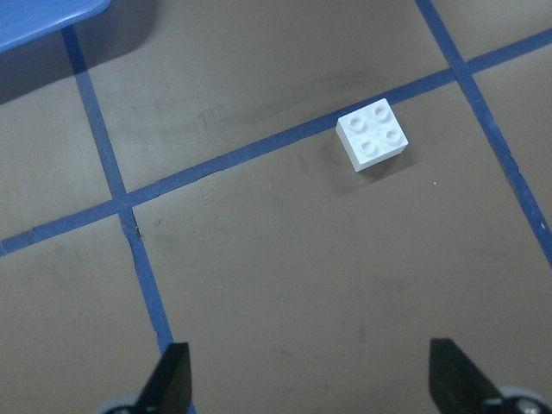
The arm brings its fingertips to the block at (371, 133) by translating the gripper 4.4 cm to the right, 9.5 cm up and 9.1 cm forward.
